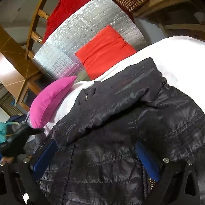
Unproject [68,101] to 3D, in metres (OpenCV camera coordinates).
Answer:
(-0.196, -0.009, 0.532)

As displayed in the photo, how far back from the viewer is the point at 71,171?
0.545ft

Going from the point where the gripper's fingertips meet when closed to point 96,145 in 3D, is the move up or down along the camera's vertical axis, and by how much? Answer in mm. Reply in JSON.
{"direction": "down", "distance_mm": 37}

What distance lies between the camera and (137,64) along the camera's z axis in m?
0.263

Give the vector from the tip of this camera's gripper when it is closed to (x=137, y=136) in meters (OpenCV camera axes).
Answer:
(0.063, 0.003, 0.007)

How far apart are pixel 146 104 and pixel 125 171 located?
11.8 cm

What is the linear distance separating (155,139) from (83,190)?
14.4cm

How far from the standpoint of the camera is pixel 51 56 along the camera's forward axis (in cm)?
79.1

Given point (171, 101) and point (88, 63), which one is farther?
point (88, 63)

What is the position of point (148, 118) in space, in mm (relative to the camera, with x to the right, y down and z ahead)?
(75, 25, 142)

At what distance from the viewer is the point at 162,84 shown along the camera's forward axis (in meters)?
0.147

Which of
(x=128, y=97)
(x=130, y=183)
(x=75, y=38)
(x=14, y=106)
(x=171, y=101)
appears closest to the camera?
(x=130, y=183)

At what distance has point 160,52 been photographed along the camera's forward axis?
30.1 centimetres

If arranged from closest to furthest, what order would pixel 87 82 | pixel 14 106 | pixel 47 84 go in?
1. pixel 87 82
2. pixel 47 84
3. pixel 14 106

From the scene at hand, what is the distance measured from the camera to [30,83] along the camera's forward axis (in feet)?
2.442

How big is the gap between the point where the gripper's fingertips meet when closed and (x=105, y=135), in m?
0.062

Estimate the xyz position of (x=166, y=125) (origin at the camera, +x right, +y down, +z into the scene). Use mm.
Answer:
(90, 29, 112)

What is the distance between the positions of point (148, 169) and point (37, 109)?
0.572m

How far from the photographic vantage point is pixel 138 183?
8.3 cm

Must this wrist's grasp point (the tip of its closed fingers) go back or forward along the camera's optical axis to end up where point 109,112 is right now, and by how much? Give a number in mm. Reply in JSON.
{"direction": "forward", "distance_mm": 66}

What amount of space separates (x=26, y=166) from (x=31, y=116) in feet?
1.842

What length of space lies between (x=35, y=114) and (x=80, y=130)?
40.1 centimetres

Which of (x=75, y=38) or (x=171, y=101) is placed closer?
(x=171, y=101)

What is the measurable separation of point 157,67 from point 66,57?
0.832 metres

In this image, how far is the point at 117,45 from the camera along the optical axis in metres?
0.596

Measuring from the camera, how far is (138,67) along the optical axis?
25.2 cm

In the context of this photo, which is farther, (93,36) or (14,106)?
(14,106)
